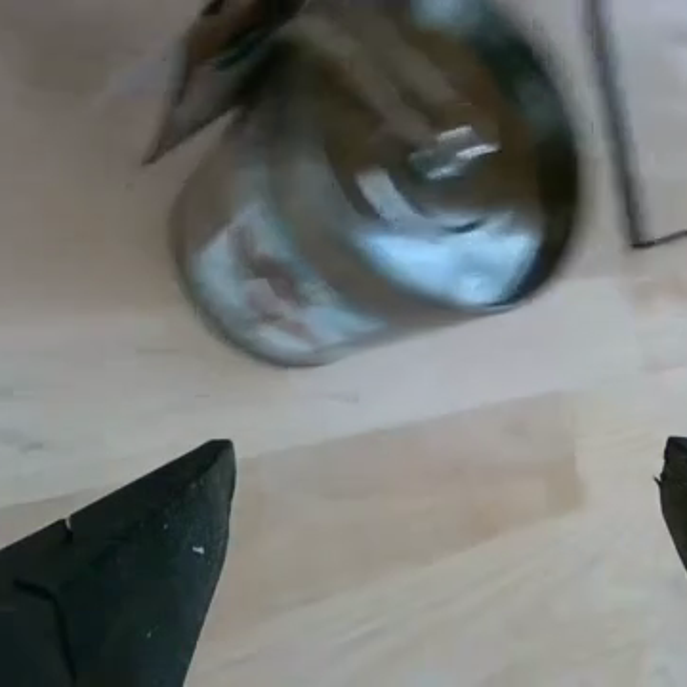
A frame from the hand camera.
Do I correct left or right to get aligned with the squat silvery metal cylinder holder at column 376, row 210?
That's left.
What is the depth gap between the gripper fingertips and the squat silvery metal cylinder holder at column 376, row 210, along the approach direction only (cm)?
2.1 cm in the pointing direction.
